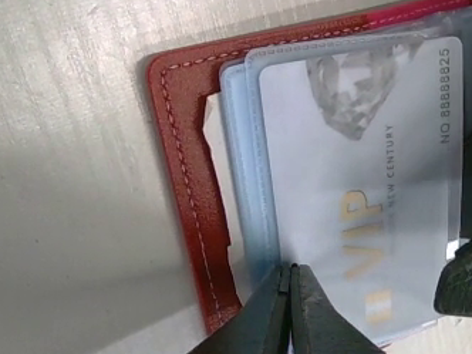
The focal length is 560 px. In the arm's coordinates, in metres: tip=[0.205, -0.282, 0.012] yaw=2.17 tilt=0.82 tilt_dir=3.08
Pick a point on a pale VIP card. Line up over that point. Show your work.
Pale VIP card: pixel (364, 132)
Spot straight below the gripper: (274, 269)
Gap right in the picture ≈ 0.020 m
Gap up in the picture ≈ 0.038 m
Picture right, in the arm's axes = (cos(yaw), sin(yaw)) = (cos(2.17), sin(2.17)) = (-0.564, 0.826)
Picture up, in the arm's axes = (-sin(yaw), cos(yaw)) = (-0.826, -0.564)
Move = gap right * picture right + gap up * picture up = 0.020 * (-0.564, 0.826) + 0.038 * (-0.826, -0.564) = (-0.043, -0.005) m
Target = tip + move = (0.205, -0.282) + (-0.043, -0.005) = (0.162, -0.287) m
Distance to move = sqrt((-0.043)^2 + (-0.005)^2) = 0.043 m
Lined up before moving (within 0.02 m)? 0.043 >= 0.02, so no
